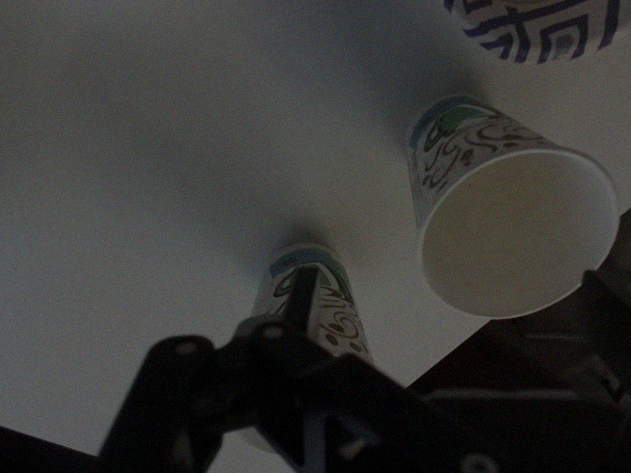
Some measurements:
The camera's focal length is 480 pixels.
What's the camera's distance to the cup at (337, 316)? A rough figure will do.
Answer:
Estimated at 27 cm.
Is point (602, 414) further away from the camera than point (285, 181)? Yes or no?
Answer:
no
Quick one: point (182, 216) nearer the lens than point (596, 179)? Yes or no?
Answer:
no
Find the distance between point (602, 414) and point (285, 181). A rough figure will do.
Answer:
Best guess: 24 cm.
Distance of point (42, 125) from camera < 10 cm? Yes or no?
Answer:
no
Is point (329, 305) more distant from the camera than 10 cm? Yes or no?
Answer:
yes
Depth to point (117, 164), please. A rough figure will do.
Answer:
Roughly 30 cm from the viewpoint.
